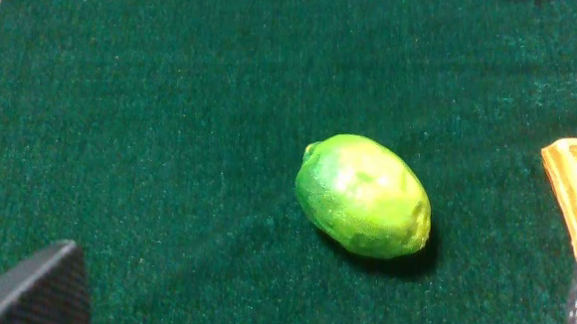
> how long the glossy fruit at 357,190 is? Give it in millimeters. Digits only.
88
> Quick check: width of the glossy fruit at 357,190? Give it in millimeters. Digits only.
59
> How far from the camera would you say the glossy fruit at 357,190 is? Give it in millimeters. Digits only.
333
